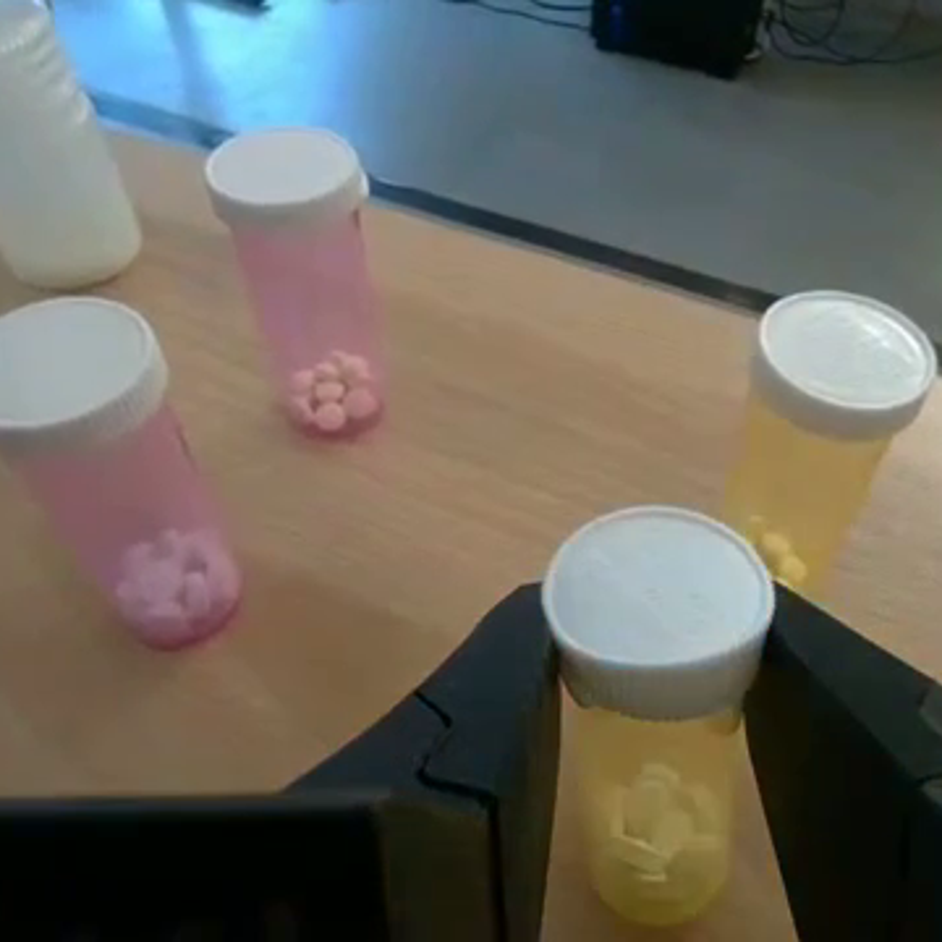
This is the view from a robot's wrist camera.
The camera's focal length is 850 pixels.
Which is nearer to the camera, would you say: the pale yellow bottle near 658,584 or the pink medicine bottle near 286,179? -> The pale yellow bottle, it seems.
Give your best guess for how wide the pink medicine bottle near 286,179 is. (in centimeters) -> Approximately 2.3 cm.
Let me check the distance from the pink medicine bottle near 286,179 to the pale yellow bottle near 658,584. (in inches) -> approx 4.0 in
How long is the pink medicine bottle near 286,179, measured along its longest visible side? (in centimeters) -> Around 6.4 cm long.
